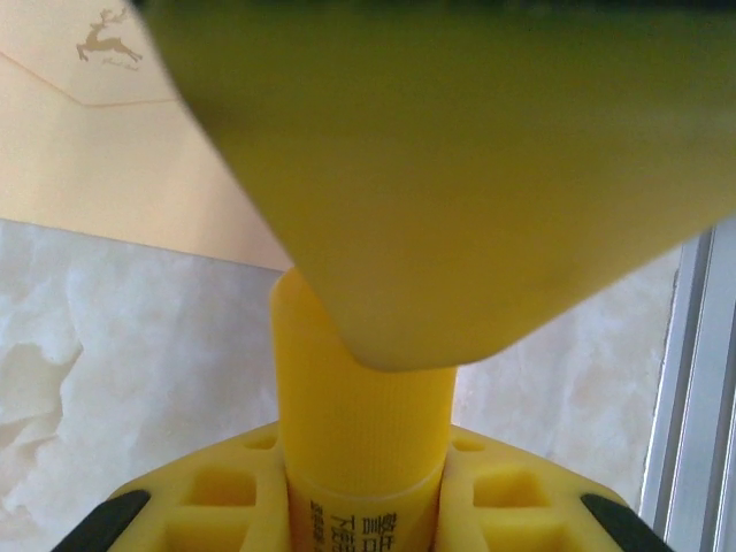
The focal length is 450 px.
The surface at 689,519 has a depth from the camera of 0.224m.
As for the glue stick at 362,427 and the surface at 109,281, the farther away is the surface at 109,281.
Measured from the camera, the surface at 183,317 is 0.187m away.
